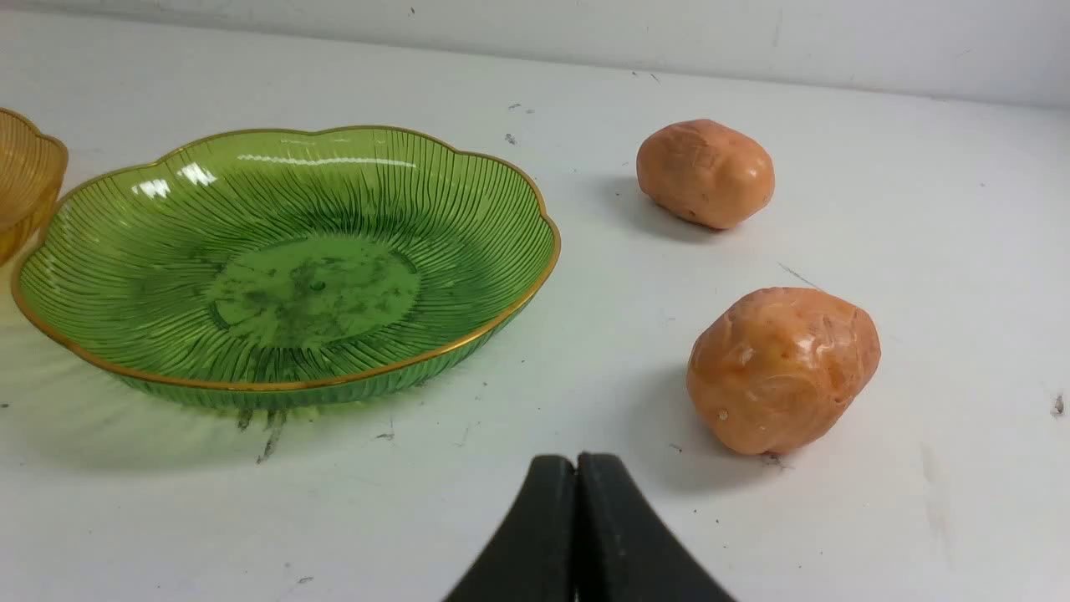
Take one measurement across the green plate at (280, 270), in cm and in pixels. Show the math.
True span ≈ 23.6 cm
Edge pixels: (14, 278), (556, 258)
Span in pixels = sqrt((556 - 14)^2 + (278 - 258)^2) = 542 px
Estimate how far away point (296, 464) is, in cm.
30.8
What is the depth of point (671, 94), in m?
0.668
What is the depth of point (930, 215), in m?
0.512
